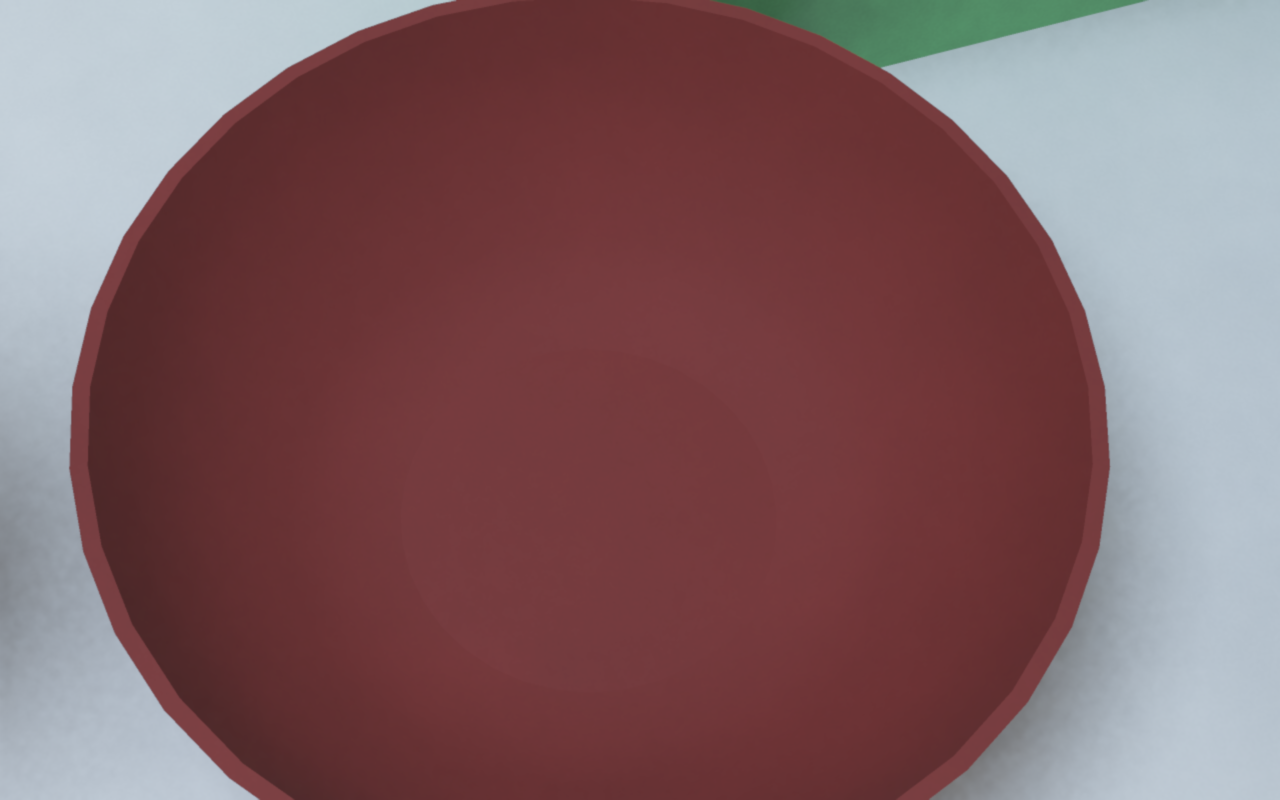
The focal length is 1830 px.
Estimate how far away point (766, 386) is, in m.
0.38
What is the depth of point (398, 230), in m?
0.37
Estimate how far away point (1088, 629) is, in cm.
35.9
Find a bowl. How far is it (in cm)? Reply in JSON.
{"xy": [589, 420], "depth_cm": 37.1}
